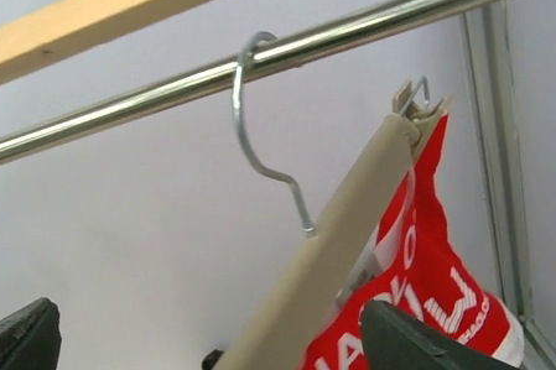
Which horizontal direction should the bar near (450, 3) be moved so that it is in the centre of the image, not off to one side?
Left
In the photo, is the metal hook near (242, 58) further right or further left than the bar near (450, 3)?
Left
